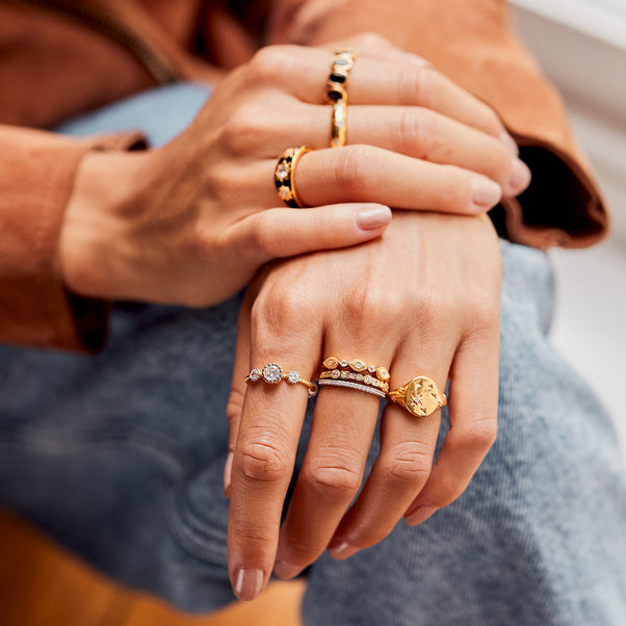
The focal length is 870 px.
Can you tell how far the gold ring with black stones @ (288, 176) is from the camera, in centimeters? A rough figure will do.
Approximately 28 centimeters.
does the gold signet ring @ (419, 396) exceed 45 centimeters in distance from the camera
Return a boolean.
false
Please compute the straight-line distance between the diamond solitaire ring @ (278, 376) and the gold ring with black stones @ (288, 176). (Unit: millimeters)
Approximately 67 millimeters.
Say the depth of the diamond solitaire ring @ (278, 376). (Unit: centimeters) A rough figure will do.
About 26 centimeters.
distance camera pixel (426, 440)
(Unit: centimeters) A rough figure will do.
Approximately 26 centimeters.
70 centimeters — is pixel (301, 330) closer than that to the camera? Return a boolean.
true
